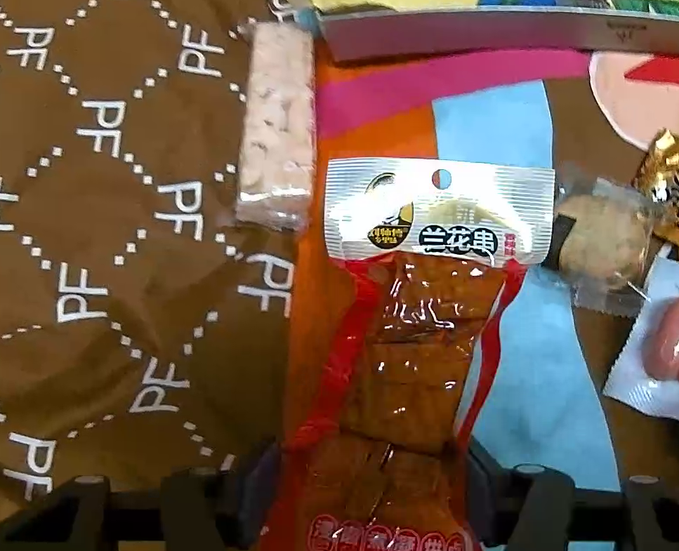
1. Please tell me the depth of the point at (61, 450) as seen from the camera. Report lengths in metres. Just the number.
0.197
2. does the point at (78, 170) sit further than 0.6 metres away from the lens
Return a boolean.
false
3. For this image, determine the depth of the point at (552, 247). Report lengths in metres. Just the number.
0.218
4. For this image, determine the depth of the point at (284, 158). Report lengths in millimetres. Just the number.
244
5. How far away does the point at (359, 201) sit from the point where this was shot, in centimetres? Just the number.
16.8
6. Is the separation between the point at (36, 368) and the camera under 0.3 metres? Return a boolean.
true
